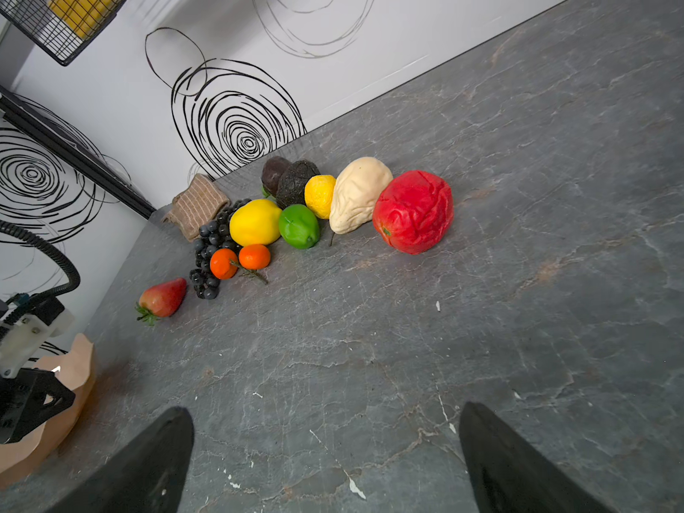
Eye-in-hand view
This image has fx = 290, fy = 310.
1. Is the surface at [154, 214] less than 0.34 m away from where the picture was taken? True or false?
false
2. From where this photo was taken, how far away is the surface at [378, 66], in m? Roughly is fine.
0.51 m
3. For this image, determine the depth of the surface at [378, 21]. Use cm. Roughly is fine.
46 cm
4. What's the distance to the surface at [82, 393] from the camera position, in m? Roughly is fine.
0.43 m
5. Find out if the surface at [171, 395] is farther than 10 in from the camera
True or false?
true
